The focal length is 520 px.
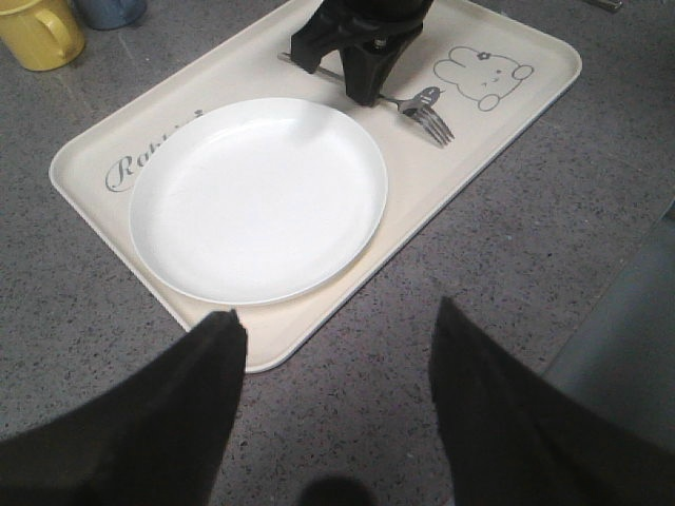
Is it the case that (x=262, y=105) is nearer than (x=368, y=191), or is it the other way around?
(x=368, y=191)

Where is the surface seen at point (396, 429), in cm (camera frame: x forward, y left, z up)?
(28.5, -3.2, -11.0)

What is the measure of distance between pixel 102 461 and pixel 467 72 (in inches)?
17.12

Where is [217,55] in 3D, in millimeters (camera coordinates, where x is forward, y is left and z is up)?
(479, 111, 161)

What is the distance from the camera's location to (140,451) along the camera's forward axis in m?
0.07

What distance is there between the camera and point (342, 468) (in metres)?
0.28

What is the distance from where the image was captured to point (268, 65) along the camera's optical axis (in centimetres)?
47.5

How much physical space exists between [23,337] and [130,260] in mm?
81

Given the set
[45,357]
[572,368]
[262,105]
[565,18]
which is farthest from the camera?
[565,18]

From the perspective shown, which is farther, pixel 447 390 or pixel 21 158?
pixel 21 158

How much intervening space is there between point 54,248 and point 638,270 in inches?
15.68

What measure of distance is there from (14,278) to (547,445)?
0.39 metres

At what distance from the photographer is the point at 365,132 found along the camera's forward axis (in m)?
0.39

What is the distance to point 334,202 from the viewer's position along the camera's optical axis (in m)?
0.37

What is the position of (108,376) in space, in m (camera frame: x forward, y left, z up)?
(0.319, 0.141, -0.090)

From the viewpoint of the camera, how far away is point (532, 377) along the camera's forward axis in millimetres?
89

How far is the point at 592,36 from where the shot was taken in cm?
45.4

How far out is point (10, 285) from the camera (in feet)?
1.20

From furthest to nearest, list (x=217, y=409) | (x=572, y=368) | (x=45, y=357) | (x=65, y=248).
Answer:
(x=65, y=248) > (x=45, y=357) > (x=572, y=368) > (x=217, y=409)

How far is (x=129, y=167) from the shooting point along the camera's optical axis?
41.7 centimetres

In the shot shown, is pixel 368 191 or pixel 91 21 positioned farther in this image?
pixel 91 21

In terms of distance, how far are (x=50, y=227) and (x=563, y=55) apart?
43.1cm

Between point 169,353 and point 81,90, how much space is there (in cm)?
46.4
